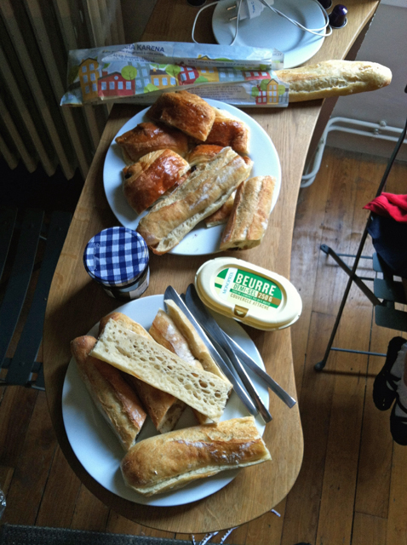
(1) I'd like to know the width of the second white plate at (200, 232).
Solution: 26 centimetres
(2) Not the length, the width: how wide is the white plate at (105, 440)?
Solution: 27 centimetres
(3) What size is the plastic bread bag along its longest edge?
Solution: 35 centimetres
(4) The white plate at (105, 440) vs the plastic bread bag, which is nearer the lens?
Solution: The white plate
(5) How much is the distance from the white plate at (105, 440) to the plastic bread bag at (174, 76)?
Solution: 58 centimetres
